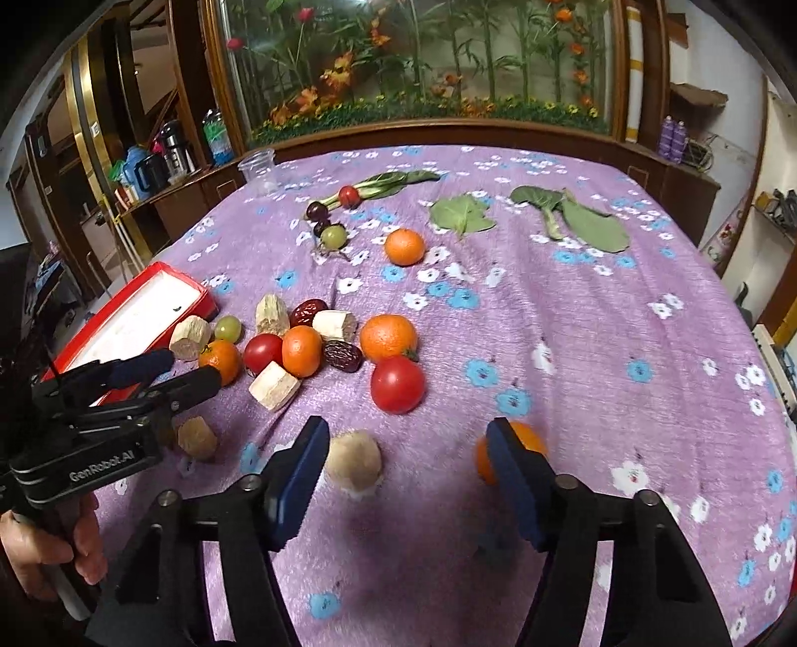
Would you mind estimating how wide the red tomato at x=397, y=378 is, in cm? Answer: ~3.0 centimeters
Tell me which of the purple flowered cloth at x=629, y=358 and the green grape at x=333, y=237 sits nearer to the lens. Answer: the purple flowered cloth
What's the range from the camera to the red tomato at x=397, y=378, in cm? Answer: ~16.6 centimeters
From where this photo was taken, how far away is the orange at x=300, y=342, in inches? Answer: ~7.4 inches
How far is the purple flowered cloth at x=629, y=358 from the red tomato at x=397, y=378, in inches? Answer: ~6.8 inches
